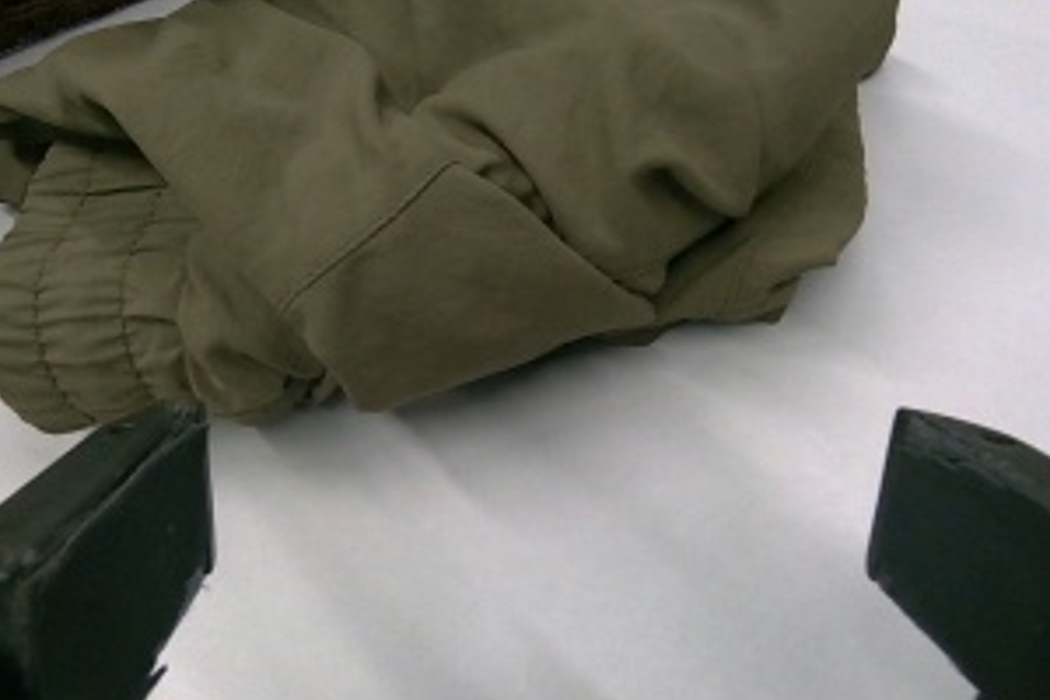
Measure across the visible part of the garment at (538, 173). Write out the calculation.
Actual size ≈ 20.7 cm
Edge pixels: (15, 203), (857, 156)
Size in the image = √((857 - 15)² + (203 - 156)²) = 843 px
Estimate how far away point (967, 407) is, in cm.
18.0
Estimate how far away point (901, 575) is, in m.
0.084
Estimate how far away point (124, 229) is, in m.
0.166
